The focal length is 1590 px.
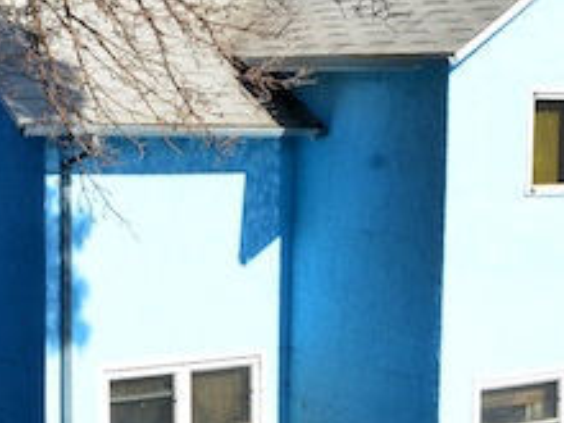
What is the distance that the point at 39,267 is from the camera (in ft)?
48.6

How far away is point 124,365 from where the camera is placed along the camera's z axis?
15180 millimetres

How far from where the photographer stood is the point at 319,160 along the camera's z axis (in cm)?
1589

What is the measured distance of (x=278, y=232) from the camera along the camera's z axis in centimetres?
1618

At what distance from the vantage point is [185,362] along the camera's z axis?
613 inches

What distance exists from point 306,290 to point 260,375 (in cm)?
97

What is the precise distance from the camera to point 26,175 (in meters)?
15.0

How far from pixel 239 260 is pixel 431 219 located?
87.4 inches

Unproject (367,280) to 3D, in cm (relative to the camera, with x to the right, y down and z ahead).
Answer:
(83, 67, 1533)

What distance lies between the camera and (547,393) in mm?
15632

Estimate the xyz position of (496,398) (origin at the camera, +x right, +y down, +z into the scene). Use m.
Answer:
(2.06, 1.80, 15.18)

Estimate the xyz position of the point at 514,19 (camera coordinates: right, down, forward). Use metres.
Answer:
(2.16, -1.79, 14.80)

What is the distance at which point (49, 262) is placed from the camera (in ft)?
48.5

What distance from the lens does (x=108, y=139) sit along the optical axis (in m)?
15.0
